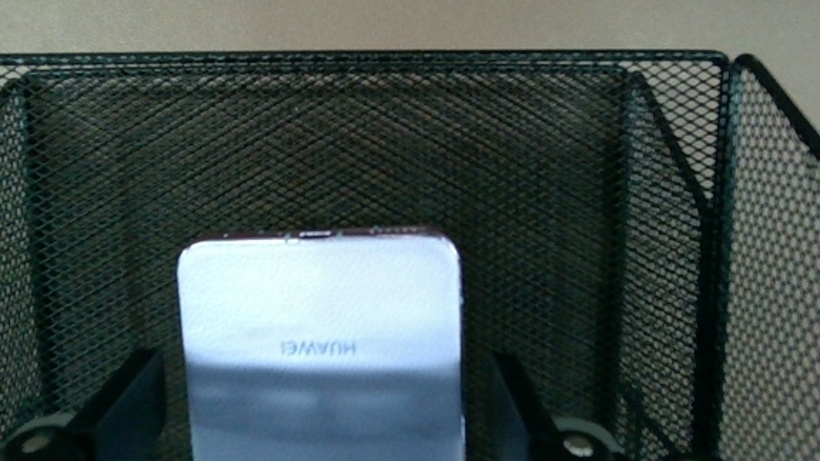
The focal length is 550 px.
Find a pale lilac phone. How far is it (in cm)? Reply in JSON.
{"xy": [320, 386], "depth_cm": 14.0}
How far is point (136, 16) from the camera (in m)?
0.215
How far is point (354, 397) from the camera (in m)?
0.140
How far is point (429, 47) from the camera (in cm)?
22.0
